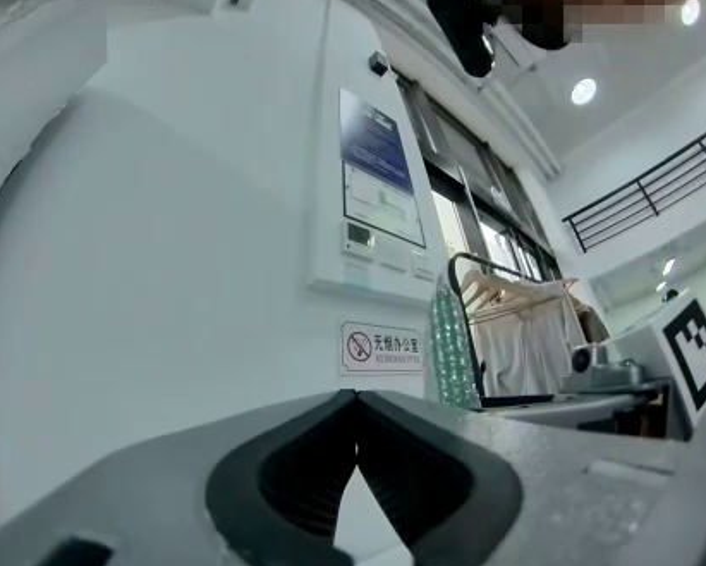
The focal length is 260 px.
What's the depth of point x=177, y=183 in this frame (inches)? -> 17.6
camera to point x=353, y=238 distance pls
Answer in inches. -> 24.3
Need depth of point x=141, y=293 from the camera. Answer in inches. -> 13.9
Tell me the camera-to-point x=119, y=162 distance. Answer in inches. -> 14.9
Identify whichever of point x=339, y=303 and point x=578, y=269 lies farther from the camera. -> point x=578, y=269
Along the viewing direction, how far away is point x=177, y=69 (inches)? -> 20.6
